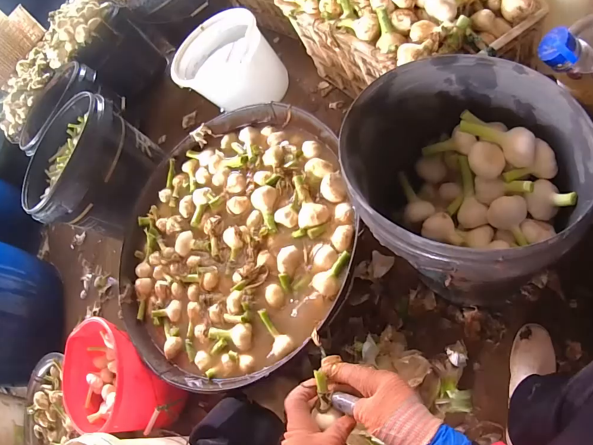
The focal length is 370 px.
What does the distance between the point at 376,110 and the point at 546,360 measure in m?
0.506

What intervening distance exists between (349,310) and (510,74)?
1.763 feet

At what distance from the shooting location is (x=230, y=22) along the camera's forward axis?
0.939m

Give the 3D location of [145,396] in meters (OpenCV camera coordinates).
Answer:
(-0.320, 0.346, 0.657)

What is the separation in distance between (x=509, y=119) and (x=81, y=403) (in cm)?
106.0

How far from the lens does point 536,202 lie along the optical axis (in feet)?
1.512

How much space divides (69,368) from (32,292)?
525 mm

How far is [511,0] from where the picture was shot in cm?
48.8

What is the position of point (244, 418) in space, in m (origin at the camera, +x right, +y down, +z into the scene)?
(-0.089, 0.317, 0.540)

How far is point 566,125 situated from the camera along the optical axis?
38.0cm

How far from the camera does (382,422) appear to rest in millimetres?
328

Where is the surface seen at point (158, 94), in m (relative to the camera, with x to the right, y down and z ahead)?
(-0.588, -0.566, 1.441)

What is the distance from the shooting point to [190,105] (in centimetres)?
138.8

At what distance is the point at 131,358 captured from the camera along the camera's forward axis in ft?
2.222

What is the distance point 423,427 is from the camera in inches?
12.32

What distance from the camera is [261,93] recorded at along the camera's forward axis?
95.8cm
